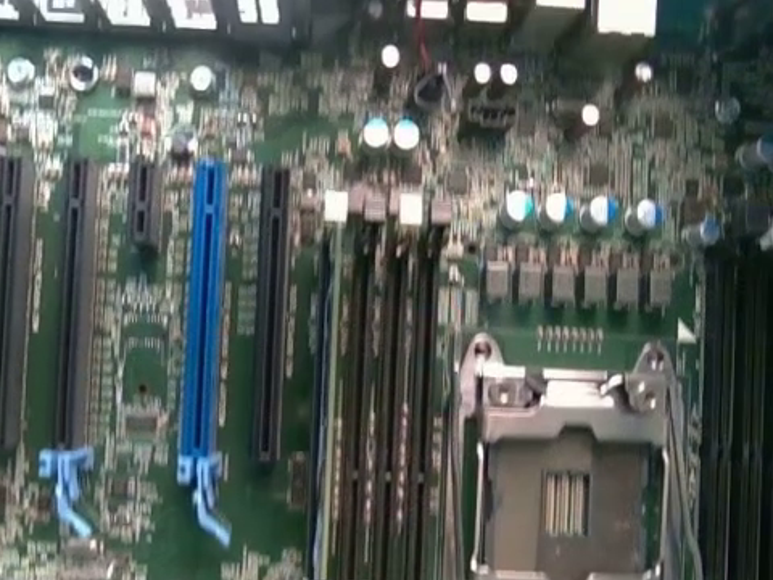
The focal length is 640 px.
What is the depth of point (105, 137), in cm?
20.3
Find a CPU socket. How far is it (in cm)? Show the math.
Location: (575, 561)
Edge pixels: (475, 501), (675, 501)
Size in the image = 675 − 475 = 200 px
Physical size ≈ 6.5 cm
Depth = focal length × physical size / size in the image = 640 × 6.5 / 200 = 20.8 cm
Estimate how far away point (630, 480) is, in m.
0.200
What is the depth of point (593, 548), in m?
0.199
